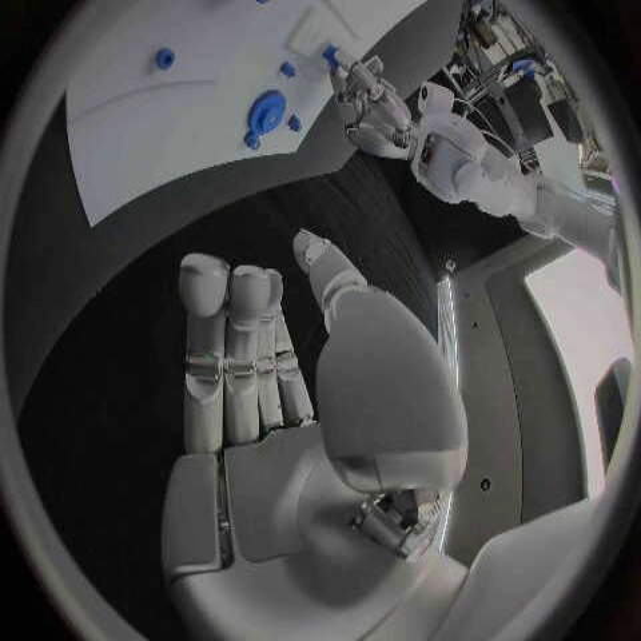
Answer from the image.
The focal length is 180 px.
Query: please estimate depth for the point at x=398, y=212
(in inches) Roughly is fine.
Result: 79 inches.
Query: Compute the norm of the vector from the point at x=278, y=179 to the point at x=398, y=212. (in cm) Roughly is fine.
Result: 212 centimeters.
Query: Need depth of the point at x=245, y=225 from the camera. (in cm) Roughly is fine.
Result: 71 centimeters.
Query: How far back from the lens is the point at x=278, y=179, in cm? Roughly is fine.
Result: 41 centimeters.
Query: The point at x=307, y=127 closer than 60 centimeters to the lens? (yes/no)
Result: Yes.
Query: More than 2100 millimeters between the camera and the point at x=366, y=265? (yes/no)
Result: No.
